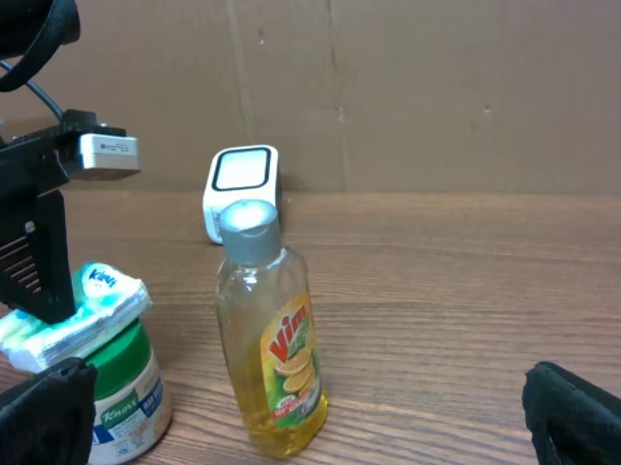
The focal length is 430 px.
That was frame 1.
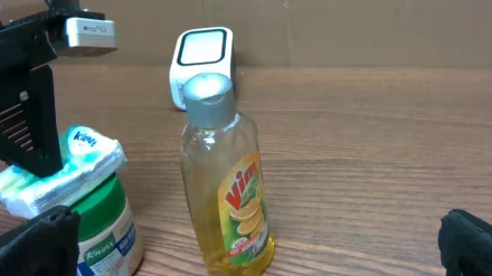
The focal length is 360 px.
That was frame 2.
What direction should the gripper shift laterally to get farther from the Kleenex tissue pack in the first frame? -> right
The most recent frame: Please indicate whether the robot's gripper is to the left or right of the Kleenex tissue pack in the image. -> right
